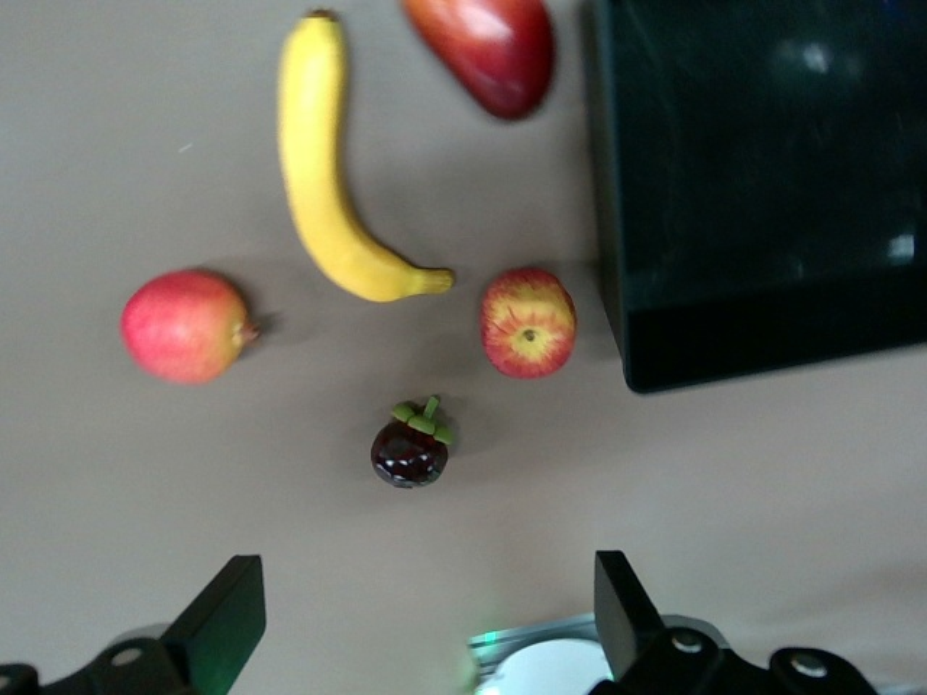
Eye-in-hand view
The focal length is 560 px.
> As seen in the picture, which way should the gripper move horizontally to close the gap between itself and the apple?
Right.
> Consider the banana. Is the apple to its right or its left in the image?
Right.
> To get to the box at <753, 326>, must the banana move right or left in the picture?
Right.
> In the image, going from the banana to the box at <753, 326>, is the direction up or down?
Down.
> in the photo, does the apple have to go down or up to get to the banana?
Up.
